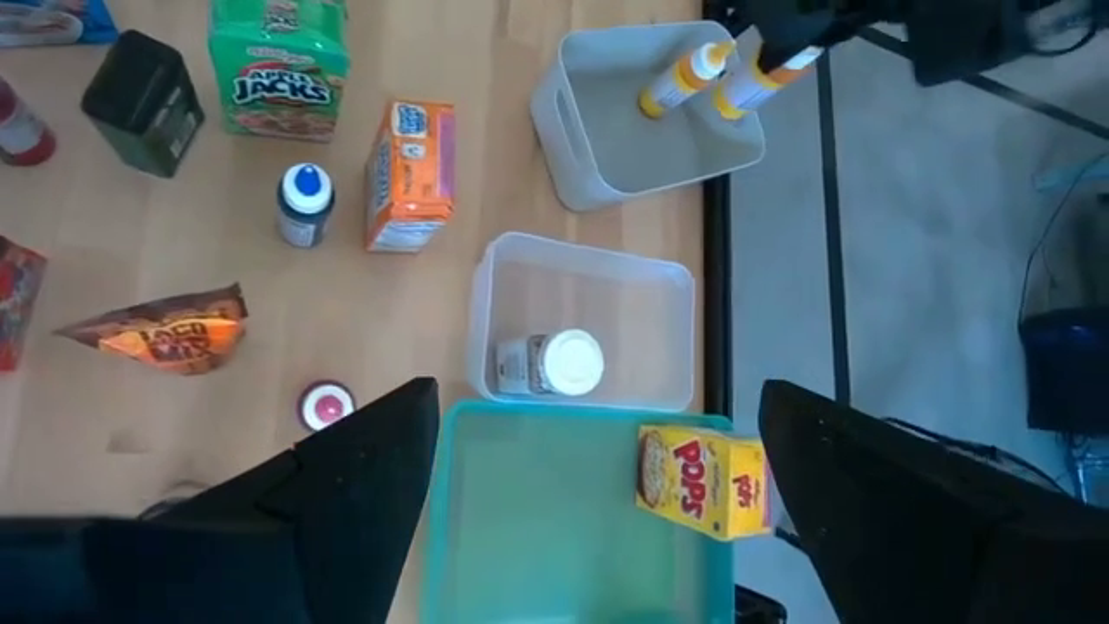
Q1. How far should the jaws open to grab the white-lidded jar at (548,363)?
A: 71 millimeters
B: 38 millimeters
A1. B

